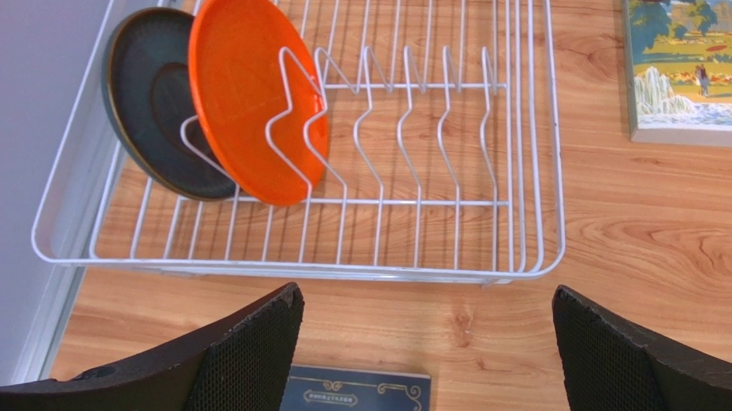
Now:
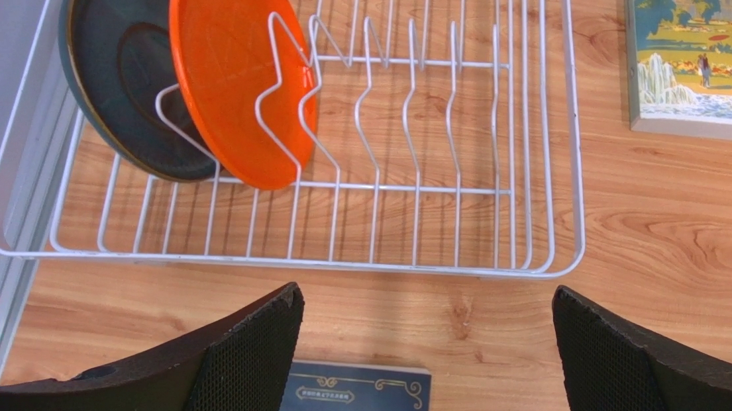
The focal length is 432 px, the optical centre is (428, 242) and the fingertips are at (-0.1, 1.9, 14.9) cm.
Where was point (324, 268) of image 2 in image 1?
[331, 276]
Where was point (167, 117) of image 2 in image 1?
[192, 143]
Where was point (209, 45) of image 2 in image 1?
[229, 79]
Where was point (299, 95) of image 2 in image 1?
[306, 119]
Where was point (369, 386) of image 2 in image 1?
[372, 390]
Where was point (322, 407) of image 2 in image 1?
[327, 410]
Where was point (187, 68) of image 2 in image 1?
[204, 98]
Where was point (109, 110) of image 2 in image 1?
[142, 139]
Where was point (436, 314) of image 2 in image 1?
[439, 322]
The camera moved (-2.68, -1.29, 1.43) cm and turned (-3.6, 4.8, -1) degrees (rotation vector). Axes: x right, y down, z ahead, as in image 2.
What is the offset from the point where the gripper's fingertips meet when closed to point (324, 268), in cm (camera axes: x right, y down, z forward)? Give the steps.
Match in image 1: (331, 276)
Lens distortion: small
With the camera's turn undone = (331, 276) rotated by (3.6, -4.8, 1) degrees = (292, 247)
Shift in x = 292 - 324 = -32 px
Pixels from centre = 292 - 428 = -136 px
Depth = (focal length * move right - pixels from centre * move ahead) / shift = (432 * (-2.68) - (-136) * 1.43) / (-32) = (-1157.76 - (-194.48)) / (-32) = -963.28 / (-32) = 30.1 cm
Right of the camera = (x - centre x) * depth / focal length = (324 - 428) * 30.1 / 432 = -7.2 cm
Down from the camera = (y - centre y) * depth / focal length = (268 - 242) * 30.1 / 432 = 1.8 cm
From the fingertips = (right, down, depth) - fingertips = (-7.2, 1.8, 30.1) - (-0.1, 1.9, 14.9) = (-7.1, -0.1, 15.2) cm
If I closed now, would that point be between the fingertips? no
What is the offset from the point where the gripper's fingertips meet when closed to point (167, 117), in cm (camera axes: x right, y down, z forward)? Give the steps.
Match in image 1: (192, 143)
Lens distortion: small
With the camera's turn undone = (192, 143) rotated by (3.6, -4.8, 1) degrees = (140, 103)
Shift in x = 140 - 167 = -27 px
Pixels from centre = 140 - 428 = -288 px
Depth = (focal length * move right - pixels from centre * move ahead) / shift = (432 * (-2.68) - (-288) * 1.43) / (-27) = (-1157.76 - (-411.84)) / (-27) = -745.92 / (-27) = 27.6 cm
Right of the camera ~ -16.8 cm
Down from the camera ~ -8.1 cm
From the fingertips = (right, down, depth) - fingertips = (-16.8, -8.1, 27.6) - (-0.1, 1.9, 14.9) = (-16.7, -10.0, 12.7) cm
If I closed now, would that point be between the fingertips? no
